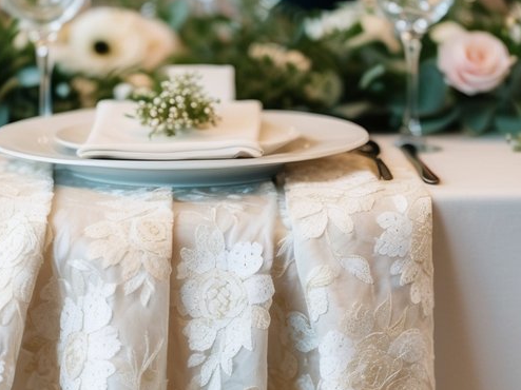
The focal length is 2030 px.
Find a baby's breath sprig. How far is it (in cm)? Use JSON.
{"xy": [176, 106], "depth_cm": 165.1}
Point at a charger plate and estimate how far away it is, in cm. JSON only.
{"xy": [182, 169], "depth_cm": 158.0}
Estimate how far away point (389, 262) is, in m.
1.538
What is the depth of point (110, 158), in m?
1.603
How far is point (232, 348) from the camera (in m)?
1.532
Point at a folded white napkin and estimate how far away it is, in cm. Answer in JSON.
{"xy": [184, 145], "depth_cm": 160.4}
